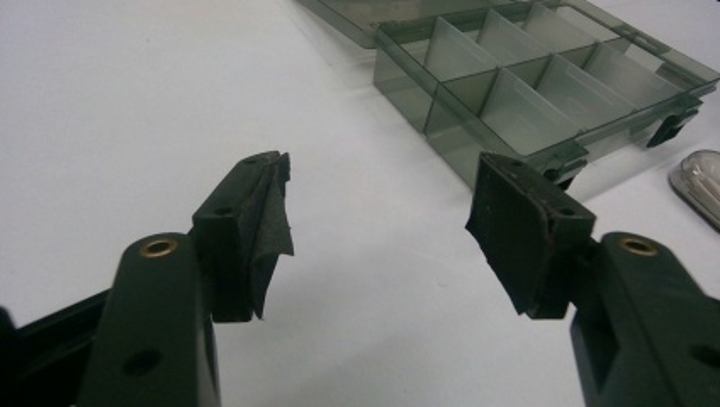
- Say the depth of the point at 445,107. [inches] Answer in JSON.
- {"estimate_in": 8}
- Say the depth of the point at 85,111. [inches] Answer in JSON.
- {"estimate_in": 8}
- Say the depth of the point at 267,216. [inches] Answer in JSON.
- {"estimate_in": 4}
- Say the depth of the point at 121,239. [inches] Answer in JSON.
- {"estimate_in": 7}
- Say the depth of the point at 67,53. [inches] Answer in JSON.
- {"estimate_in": 9}
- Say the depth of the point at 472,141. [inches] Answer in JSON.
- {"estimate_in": 8}
